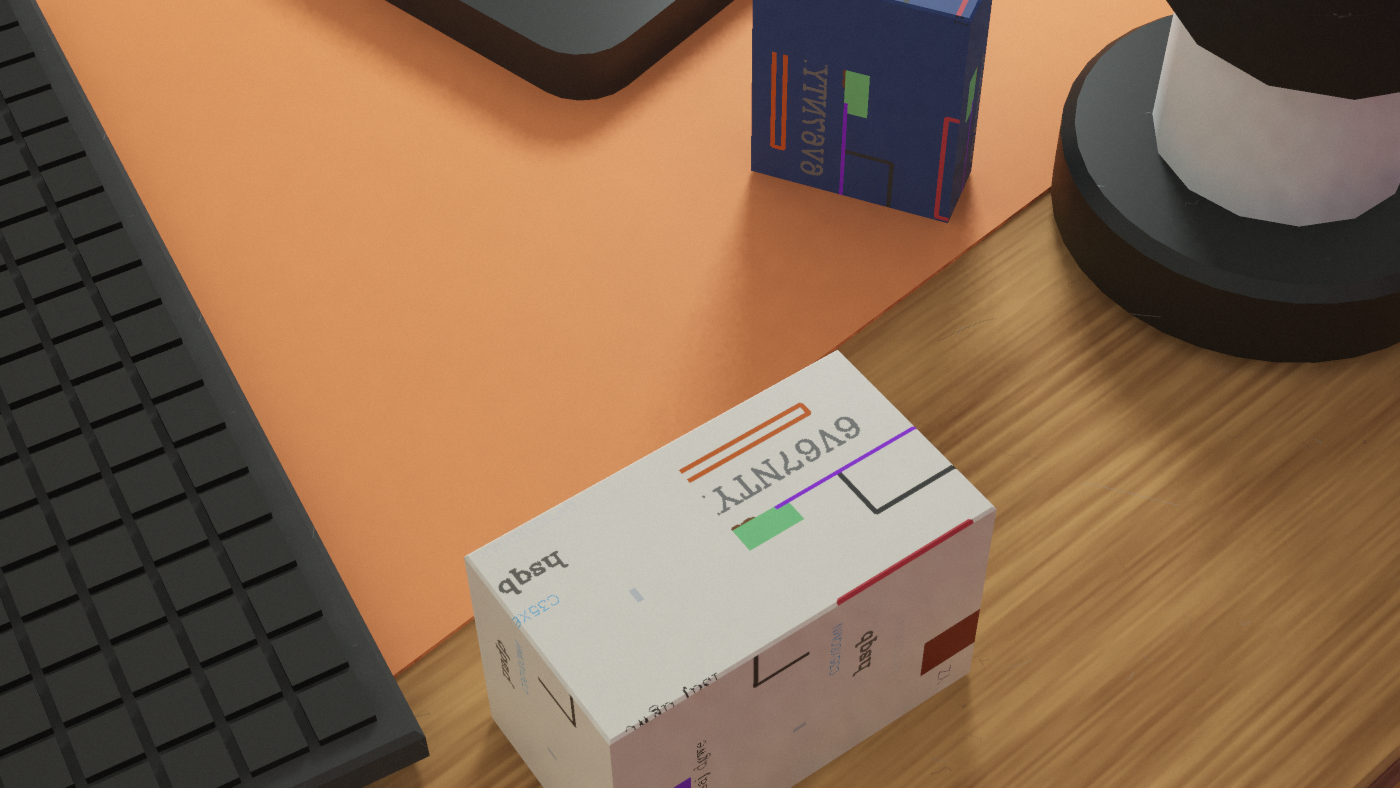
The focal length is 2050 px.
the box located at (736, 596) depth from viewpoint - 19 inches
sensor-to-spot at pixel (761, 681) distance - 19 inches
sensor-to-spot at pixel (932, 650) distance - 21 inches
